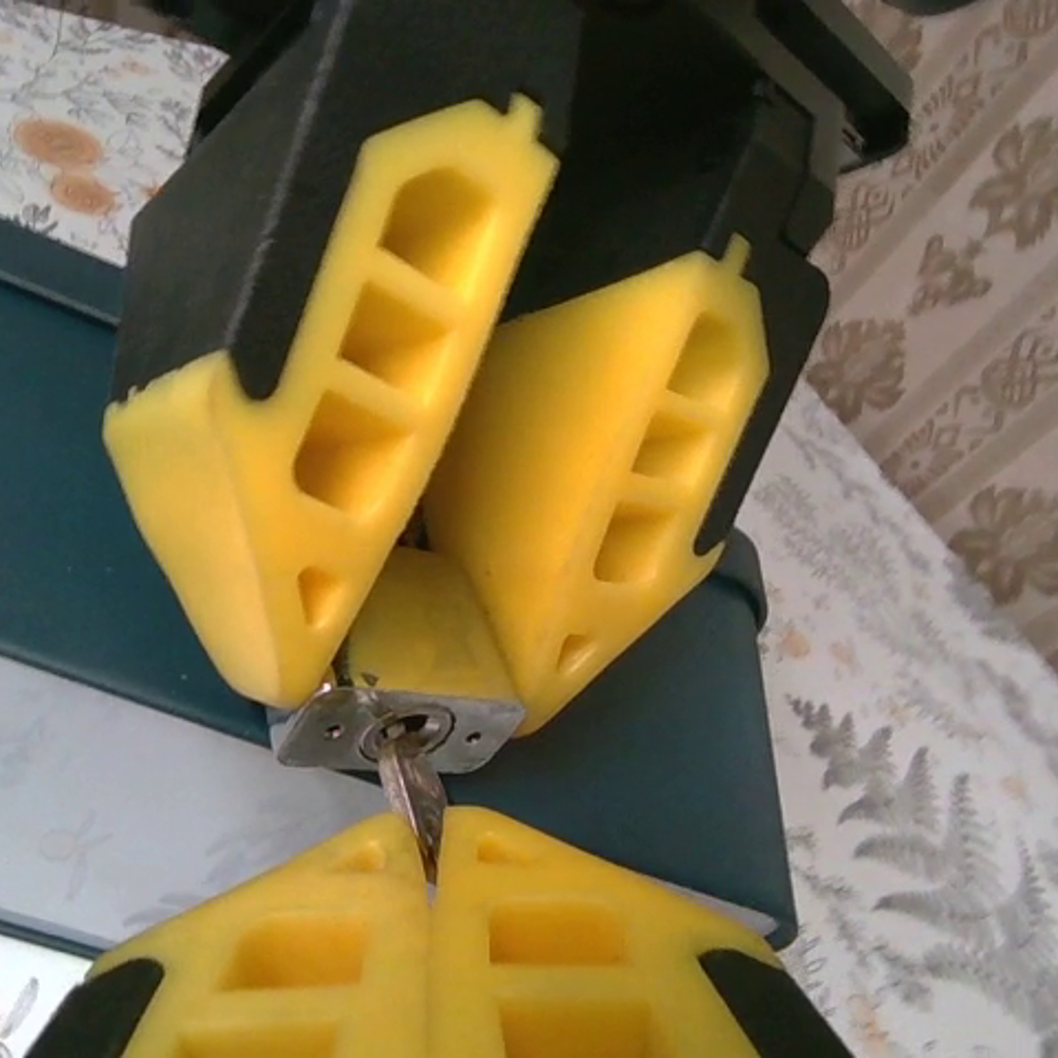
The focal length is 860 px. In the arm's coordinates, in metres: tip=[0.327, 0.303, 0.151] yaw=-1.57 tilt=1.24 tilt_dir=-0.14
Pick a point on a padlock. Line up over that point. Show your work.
Padlock: pixel (411, 629)
Going straight down, the gripper lands: below the image
Error right in the image ≈ -0.004 m
Error up in the image ≈ 0.024 m
Image right, in the arm's axes = (cos(yaw), sin(yaw)) = (cos(-1.57), sin(-1.57)) = (0.001, -1.000)
Image up, in the arm's axes = (-sin(yaw), cos(yaw)) = (1.000, 0.001)
Move = error right × image right + error up × image up = -0.004 × (0.001, -1.000) + 0.024 × (1.000, 0.001) = (0.024, 0.004) m
Goal = tip + move = (0.327, 0.303) + (0.024, 0.004) = (0.351, 0.307) m
Distance to move = √(0.024² + 0.004²) = 0.024 m
Lined up to begin with (within 0.02 m)? 0.024 ≥ 0.02, so no
